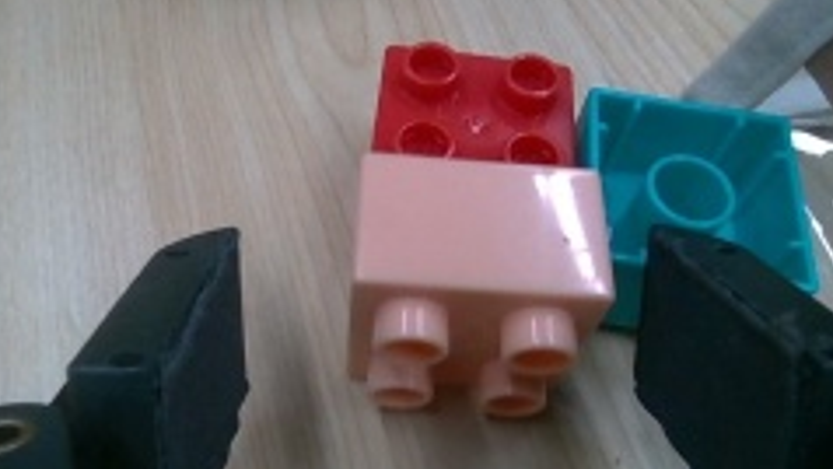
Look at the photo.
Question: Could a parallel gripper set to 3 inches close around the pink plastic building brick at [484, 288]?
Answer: Yep

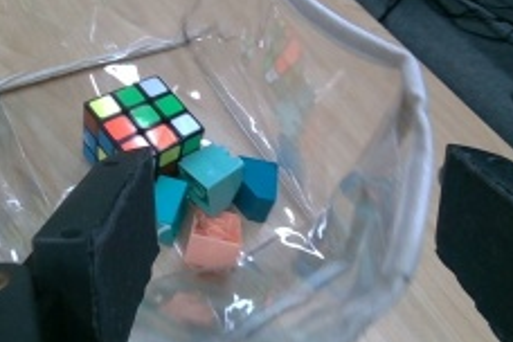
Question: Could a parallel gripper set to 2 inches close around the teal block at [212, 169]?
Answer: Yep

